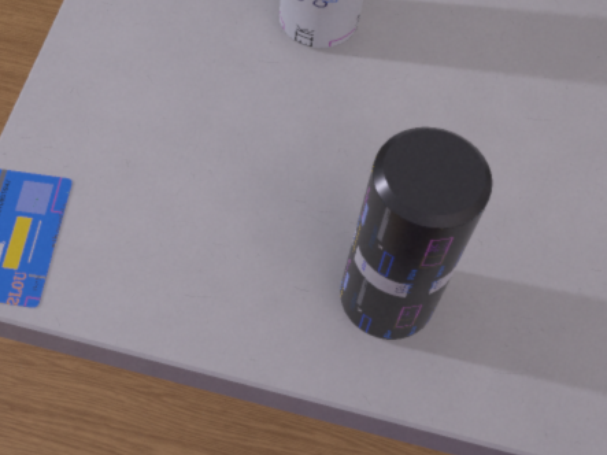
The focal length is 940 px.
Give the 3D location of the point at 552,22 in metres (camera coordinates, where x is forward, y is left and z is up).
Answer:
(0.650, -0.167, 0.138)

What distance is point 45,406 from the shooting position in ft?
3.979

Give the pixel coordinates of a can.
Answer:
(413, 229)

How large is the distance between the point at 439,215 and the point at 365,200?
0.045m

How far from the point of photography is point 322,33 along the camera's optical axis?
0.606 metres

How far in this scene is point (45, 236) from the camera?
539 millimetres

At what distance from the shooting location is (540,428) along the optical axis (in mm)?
511

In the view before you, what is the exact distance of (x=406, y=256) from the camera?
17.30 inches

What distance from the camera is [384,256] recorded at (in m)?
0.449

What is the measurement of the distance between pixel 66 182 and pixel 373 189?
0.218 m

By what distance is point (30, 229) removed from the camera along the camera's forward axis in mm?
540

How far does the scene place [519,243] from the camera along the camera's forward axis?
564mm

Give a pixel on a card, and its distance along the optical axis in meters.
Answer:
[10, 237], 0.537 meters

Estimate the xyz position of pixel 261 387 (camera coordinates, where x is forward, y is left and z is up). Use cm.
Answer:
(50.9, 2.3, -8.6)
